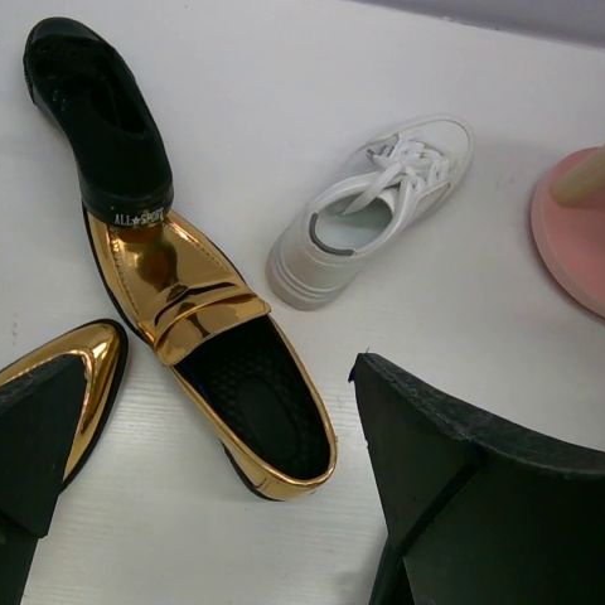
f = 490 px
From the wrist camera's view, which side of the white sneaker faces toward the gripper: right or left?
left

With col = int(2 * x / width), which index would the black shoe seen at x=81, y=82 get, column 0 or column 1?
column 0

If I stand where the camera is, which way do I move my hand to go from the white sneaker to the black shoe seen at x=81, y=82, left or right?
left

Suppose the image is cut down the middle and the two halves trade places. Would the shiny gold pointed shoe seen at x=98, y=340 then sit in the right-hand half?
yes

